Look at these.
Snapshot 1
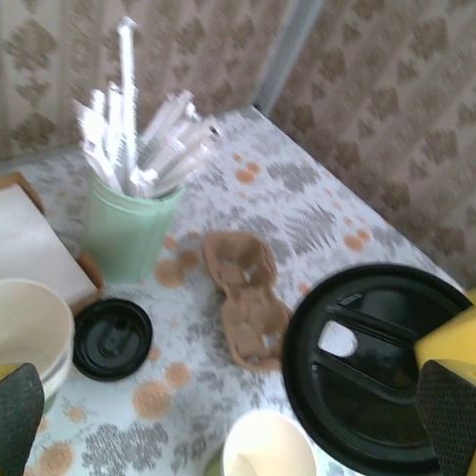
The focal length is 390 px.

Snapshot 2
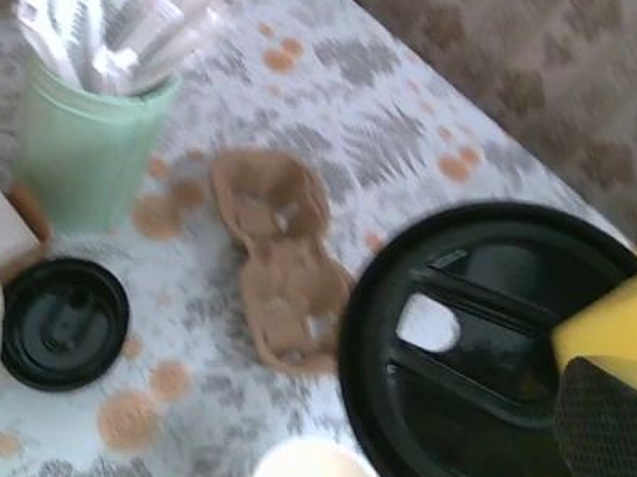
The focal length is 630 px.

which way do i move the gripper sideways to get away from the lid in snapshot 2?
right

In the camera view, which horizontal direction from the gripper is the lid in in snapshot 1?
left

